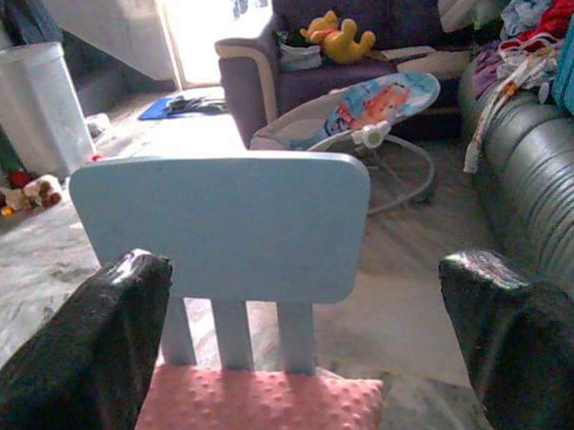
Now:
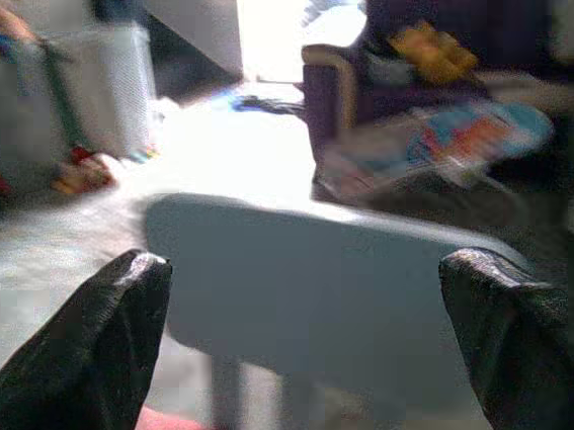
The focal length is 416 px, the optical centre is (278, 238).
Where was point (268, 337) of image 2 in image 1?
[191, 268]
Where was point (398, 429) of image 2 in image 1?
[304, 321]
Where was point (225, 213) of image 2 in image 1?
[136, 171]
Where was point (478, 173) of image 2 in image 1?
[381, 132]
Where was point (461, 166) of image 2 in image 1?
[369, 129]
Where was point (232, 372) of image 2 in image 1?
[171, 308]
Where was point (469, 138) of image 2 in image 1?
[375, 105]
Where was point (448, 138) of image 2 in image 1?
[359, 108]
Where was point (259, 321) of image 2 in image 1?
[181, 255]
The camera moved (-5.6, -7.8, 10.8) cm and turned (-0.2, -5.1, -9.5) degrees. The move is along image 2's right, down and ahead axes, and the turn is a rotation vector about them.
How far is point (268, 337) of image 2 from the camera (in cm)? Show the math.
Same point in image 1: (191, 268)
Lens distortion: small
Corrected for the turn = (191, 268) rotated by (0.2, 5.1, 9.5) degrees = (225, 255)
Disparity in y = 255 - 337 = -82 px
Pixels from centre = 255 - 238 = 17 px
Depth = (focal length · move down - pixels from centre · move ahead) / disparity = (416 · (-7.8) - 17 · 10.8) / (-82) = (-3244.8 - 183.6) / (-82) = -3428.4 / (-82) = 41.8 cm
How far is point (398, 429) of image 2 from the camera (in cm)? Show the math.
Same point in image 1: (304, 321)
Lens distortion: small
Corrected for the turn = (304, 321) rotated by (0.2, 5.1, 9.5) degrees = (327, 326)
Disparity in y = 326 - 429 = -103 px
Pixels from centre = 326 - 238 = 88 px
Depth = (focal length · move down - pixels from centre · move ahead) / disparity = (416 · (-7.8) - 88 · 10.8) / (-103) = (-3244.8 - 950.4) / (-103) = -4195.2 / (-103) = 40.7 cm
